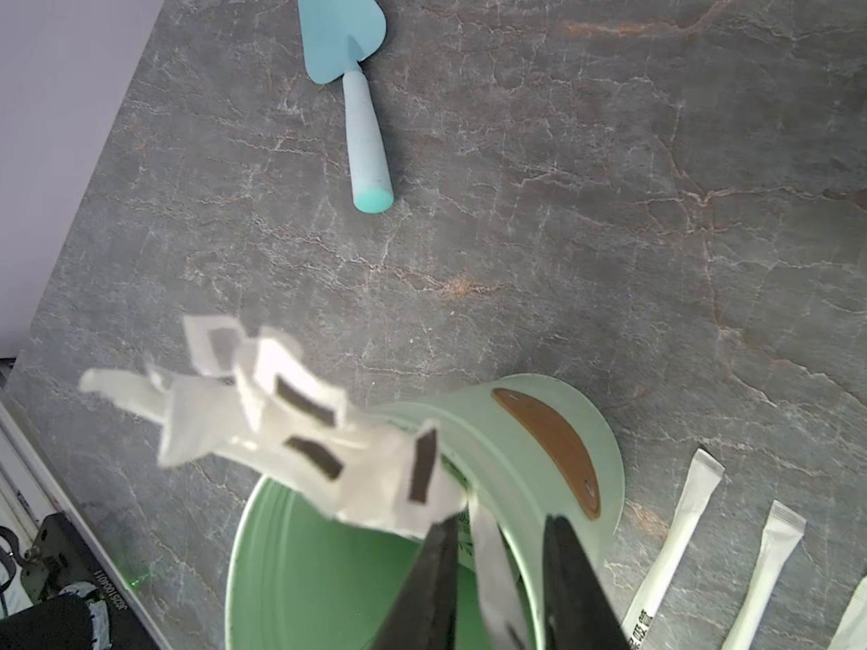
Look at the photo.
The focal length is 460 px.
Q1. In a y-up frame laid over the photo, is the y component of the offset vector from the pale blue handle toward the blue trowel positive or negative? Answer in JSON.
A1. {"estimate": "positive"}

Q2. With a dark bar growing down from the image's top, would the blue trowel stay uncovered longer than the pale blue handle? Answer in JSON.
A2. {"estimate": "no"}

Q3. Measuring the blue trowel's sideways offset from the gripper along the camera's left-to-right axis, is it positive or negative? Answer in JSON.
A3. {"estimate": "negative"}

